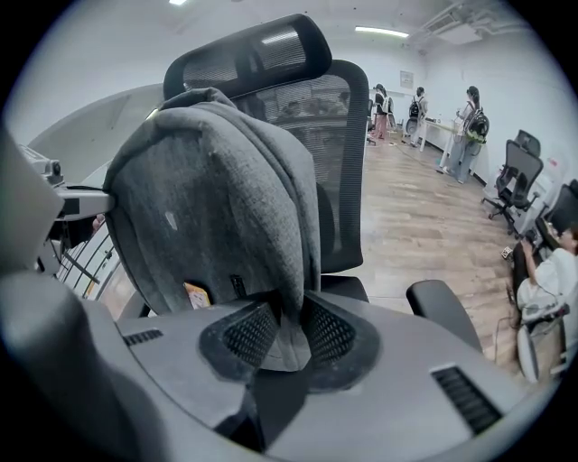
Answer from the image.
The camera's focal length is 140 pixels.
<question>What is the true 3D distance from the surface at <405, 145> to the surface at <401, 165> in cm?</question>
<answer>approximately 195.3 cm</answer>
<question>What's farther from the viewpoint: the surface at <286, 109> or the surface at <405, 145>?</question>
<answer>the surface at <405, 145></answer>
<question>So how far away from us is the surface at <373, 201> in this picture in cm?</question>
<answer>approximately 138.8 cm</answer>
